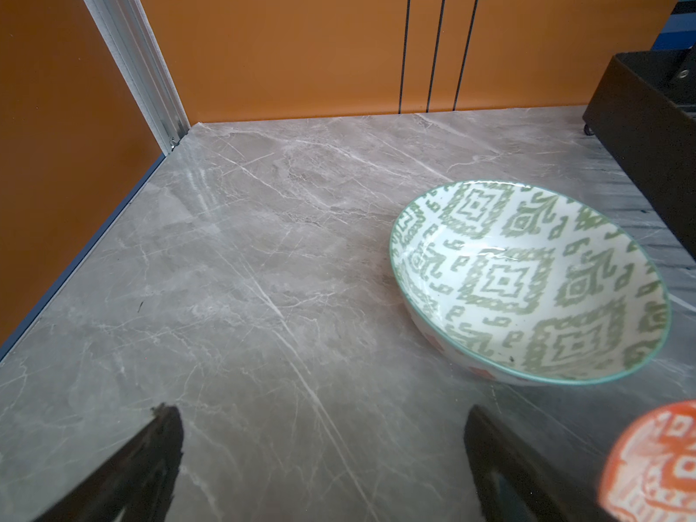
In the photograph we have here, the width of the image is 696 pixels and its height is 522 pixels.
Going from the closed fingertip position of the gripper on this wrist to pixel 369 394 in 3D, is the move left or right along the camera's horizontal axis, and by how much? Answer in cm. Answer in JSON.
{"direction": "right", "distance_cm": 2.0}

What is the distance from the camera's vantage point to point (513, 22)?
0.345 m

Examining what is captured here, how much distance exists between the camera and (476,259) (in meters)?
0.206

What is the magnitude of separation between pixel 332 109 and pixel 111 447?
0.415 metres

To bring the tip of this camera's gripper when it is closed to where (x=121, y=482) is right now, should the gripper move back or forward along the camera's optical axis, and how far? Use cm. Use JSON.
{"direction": "back", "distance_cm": 3.5}

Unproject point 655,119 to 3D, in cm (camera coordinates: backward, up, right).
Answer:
(-22.4, 9.4, 21.7)

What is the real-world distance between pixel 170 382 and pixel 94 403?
4.5 cm

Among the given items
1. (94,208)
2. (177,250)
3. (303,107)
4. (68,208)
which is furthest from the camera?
(303,107)

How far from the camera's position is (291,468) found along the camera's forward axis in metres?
0.145

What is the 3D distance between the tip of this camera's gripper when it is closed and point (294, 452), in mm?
72

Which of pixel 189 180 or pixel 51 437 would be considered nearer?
pixel 51 437

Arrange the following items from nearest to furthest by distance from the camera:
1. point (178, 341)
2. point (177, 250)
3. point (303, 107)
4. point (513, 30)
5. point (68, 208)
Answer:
point (178, 341) < point (177, 250) < point (68, 208) < point (513, 30) < point (303, 107)

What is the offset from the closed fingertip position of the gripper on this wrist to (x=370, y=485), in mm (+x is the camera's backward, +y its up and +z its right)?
(-46, -49, 19)

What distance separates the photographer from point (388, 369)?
0.175m

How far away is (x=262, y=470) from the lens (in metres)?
0.144

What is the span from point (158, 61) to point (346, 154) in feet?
0.953

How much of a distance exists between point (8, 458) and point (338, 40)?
1.479ft

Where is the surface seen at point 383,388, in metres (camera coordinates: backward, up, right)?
(-0.168, -0.067, 0.019)

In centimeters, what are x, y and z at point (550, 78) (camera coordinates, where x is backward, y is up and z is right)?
(-38.4, 21.5, 25.3)

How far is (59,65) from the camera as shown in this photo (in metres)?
0.266

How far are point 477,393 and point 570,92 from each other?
0.414m

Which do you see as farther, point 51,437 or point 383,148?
point 383,148

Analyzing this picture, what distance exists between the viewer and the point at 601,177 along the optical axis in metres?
0.277

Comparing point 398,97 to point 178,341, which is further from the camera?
point 398,97

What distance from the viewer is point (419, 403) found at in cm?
16.3

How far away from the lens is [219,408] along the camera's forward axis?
0.163 meters

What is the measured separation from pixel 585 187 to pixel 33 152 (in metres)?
0.490
